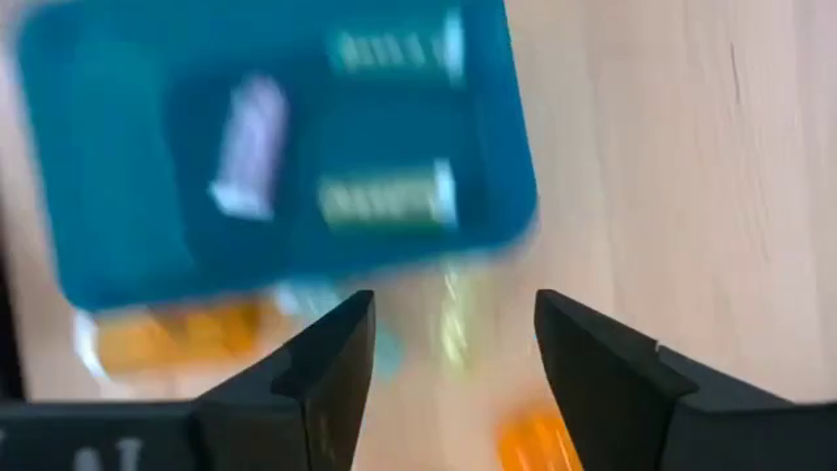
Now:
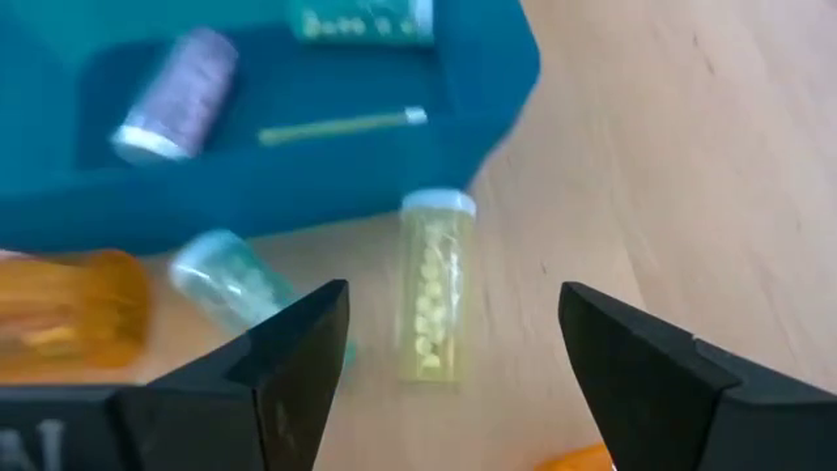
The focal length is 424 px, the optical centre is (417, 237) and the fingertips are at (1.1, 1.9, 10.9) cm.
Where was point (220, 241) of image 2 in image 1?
[302, 280]
